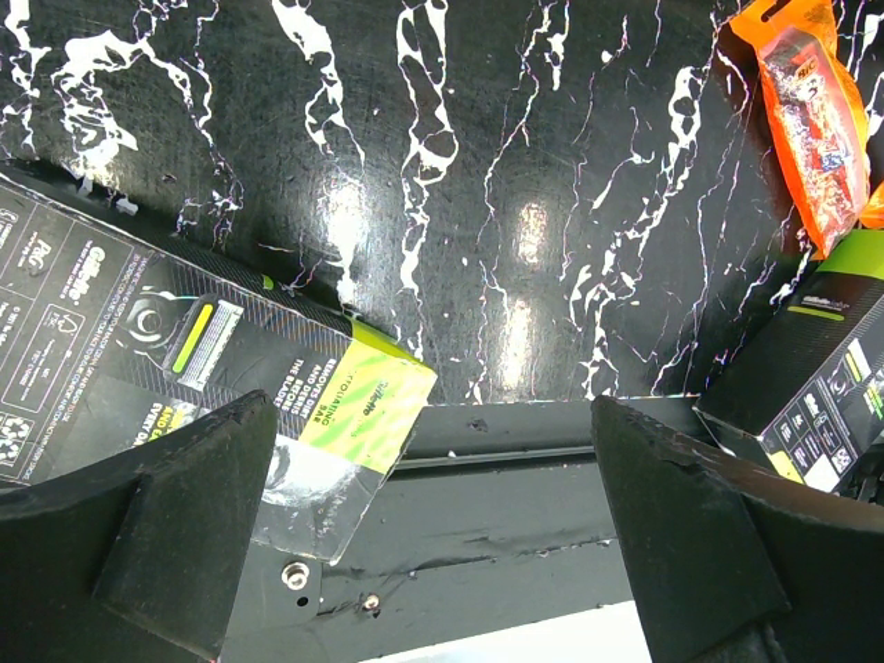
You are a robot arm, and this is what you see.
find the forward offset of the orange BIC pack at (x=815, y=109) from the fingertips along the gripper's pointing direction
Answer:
22.7 centimeters.
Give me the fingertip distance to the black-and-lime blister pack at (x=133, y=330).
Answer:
11.5 centimeters.
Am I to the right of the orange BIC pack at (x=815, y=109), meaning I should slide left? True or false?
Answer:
False.
